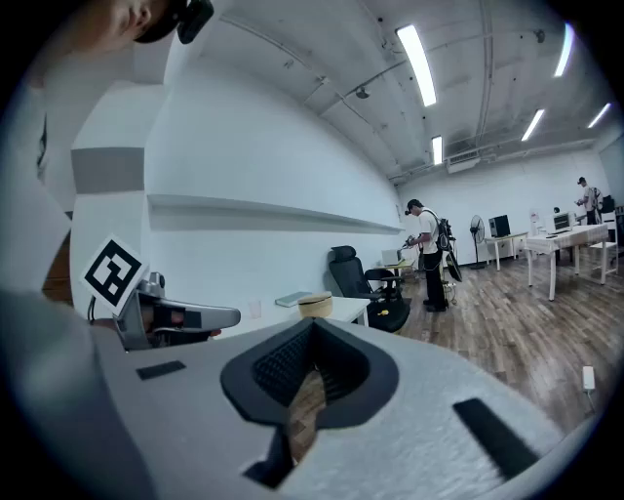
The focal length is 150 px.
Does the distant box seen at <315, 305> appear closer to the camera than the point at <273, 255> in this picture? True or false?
True
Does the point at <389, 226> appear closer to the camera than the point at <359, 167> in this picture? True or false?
False
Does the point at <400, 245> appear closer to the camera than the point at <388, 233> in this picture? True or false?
False
